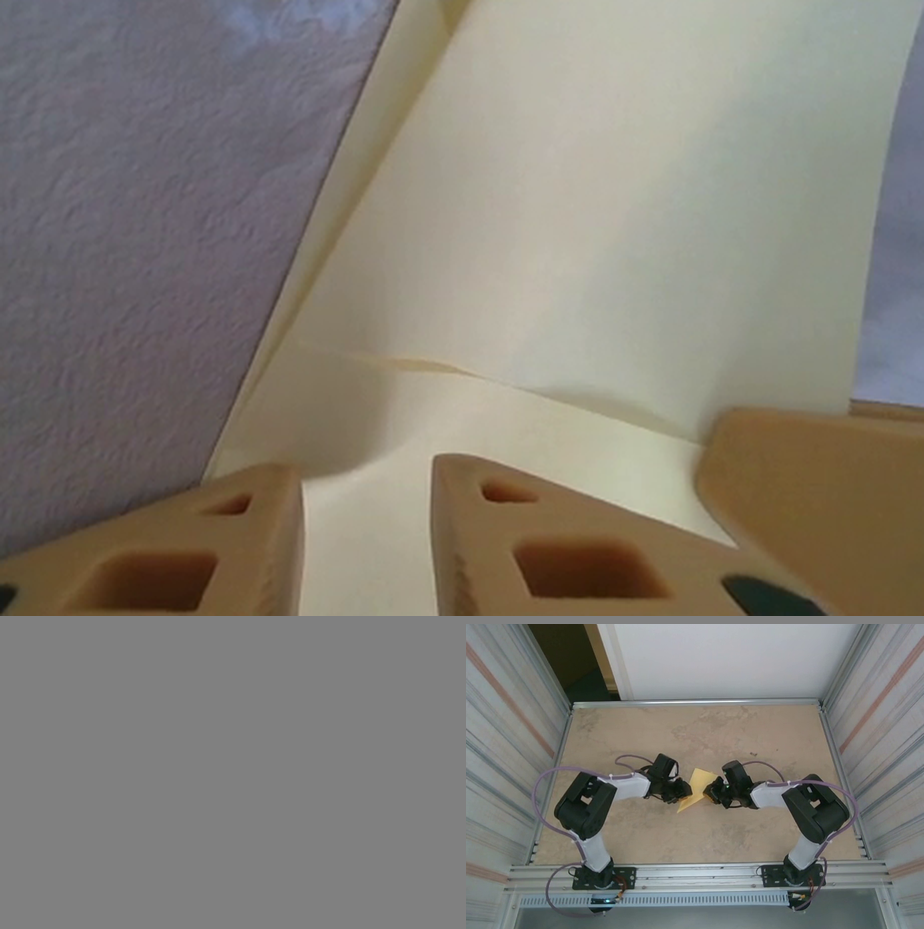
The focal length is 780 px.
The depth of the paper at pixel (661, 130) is 117 millimetres.
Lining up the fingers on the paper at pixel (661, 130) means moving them 45 millimetres to the right and 31 millimetres up.
